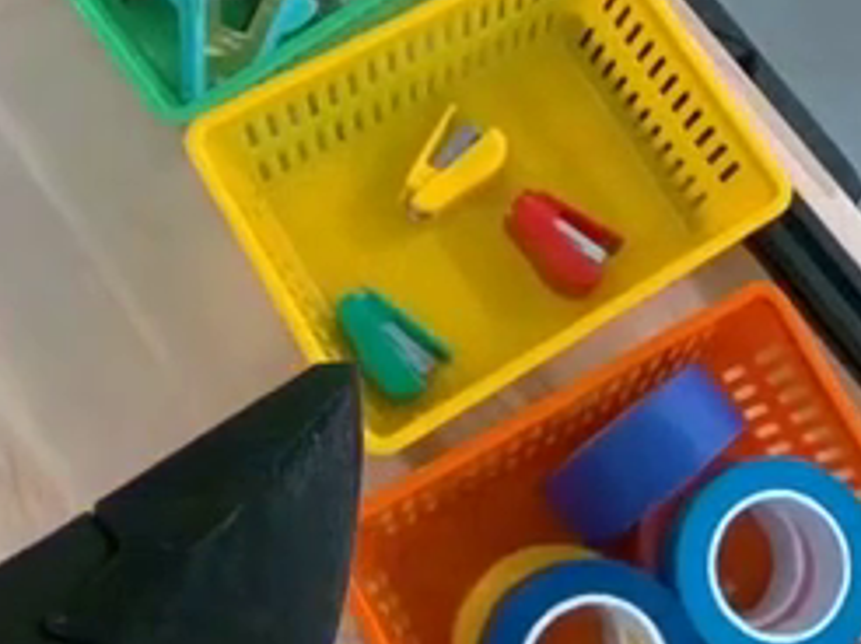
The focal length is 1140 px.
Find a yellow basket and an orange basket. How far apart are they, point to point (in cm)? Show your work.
Yellow basket: at (554, 47), depth: about 41.4 cm
Orange basket: at (460, 512), depth: about 35.4 cm
Difference across the image: about 15.7 cm
Depth difference = 41.4 - 35.4 = 6.0 cm
Distance = sqrt(difference across the image^2 + depth difference^2) = sqrt(15.7^2 + 6.0^2) = 16.8 cm
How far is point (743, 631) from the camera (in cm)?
31.5
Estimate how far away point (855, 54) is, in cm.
141.7
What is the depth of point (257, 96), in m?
0.338
